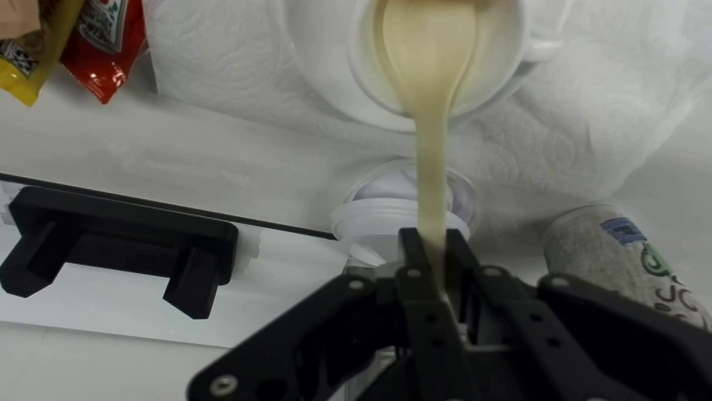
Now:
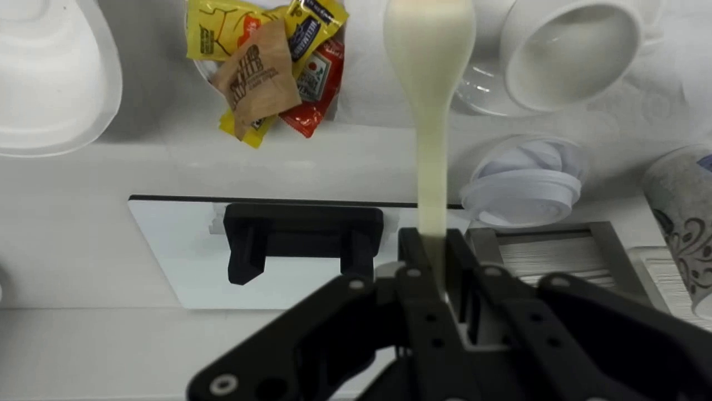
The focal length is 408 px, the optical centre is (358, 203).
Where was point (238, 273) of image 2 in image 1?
[16, 280]
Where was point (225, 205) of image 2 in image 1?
[19, 187]
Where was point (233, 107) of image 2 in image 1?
out of view
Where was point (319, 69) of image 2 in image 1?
[112, 3]
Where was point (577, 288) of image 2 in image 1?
on the gripper
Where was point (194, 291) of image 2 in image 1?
out of view
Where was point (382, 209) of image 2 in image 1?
[238, 226]
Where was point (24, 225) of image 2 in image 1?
out of view
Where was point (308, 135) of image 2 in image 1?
[104, 99]
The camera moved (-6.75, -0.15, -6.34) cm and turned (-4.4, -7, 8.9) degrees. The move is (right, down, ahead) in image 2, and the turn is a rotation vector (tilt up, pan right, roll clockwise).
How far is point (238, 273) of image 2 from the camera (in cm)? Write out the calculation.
In image 1: (16, 280)
Lens distortion: small
Without the rotation = (16, 280) rotated by (4.4, 7, -8.9) degrees = (109, 286)
Parallax in x = 109 - 238 = -129 px
Pixels from centre = 109 - 358 = -249 px
Depth = (focal length * move right - pixels from centre * move ahead) / parallax = (408 * (-6.75) - (-249) * (-6.34)) / (-129) = (-2754 - 1578.66) / (-129) = -4332.66 / (-129) = 33.6 cm
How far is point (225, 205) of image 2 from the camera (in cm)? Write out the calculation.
In image 1: (19, 187)
Lens distortion: small
Without the rotation = (19, 187) rotated by (4.4, 7, -8.9) degrees = (95, 203)
Parallax in x = 95 - 225 = -130 px
Pixels from centre = 95 - 358 = -263 px
Depth = (focal length * move right - pixels from centre * move ahead) / parallax = (408 * (-6.75) - (-263) * (-6.34)) / (-130) = (-2754 - 1667.42) / (-130) = -4421.42 / (-130) = 34.0 cm
